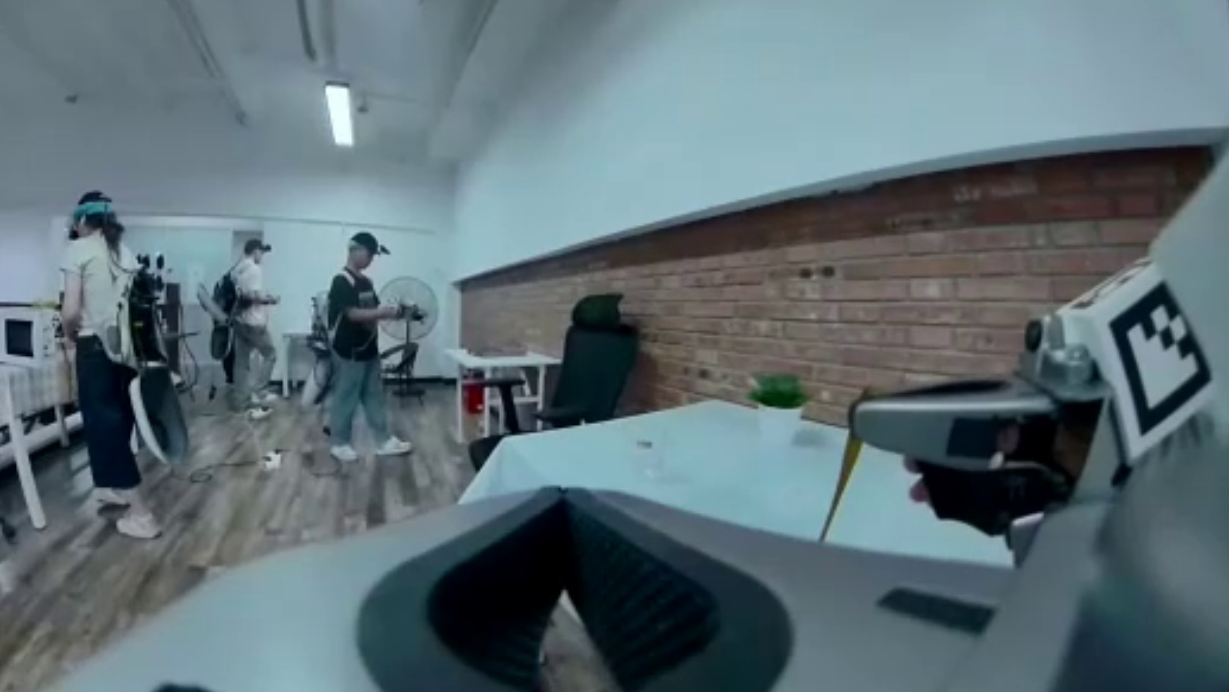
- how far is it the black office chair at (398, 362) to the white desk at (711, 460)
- 144.3 inches
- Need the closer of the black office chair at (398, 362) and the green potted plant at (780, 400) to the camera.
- The green potted plant
